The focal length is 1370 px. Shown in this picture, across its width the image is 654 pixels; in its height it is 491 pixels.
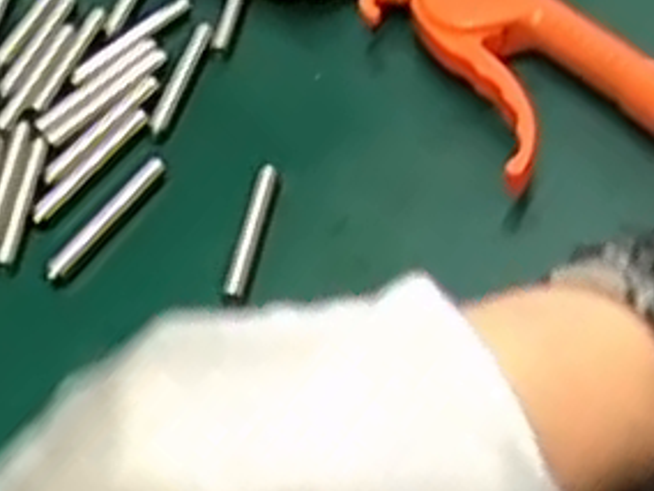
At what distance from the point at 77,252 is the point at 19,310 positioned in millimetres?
28

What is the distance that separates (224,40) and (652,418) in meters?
0.332

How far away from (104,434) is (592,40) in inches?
12.55

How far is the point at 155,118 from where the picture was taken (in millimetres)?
518

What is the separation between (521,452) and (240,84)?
0.325 m

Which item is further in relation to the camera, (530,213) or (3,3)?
(3,3)

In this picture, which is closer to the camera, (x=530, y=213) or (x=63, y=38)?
(x=530, y=213)

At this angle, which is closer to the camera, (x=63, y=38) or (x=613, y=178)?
(x=613, y=178)

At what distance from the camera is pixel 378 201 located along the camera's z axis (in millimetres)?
497

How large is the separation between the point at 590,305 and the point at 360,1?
0.985 feet

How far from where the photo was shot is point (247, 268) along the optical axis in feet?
1.519

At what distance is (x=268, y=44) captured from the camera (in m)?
0.553

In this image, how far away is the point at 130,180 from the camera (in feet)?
1.637

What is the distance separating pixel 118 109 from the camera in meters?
0.522

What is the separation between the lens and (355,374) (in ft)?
0.800

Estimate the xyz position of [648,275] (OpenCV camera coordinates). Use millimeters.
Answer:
(63, 6, 265)

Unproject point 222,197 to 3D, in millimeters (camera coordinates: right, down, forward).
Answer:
(-36, -17, 490)

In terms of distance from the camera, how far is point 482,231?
47.5 centimetres

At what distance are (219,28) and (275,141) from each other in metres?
0.061

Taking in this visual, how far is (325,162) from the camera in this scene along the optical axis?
513 mm

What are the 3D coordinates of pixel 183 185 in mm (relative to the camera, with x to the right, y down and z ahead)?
(-50, -21, 497)
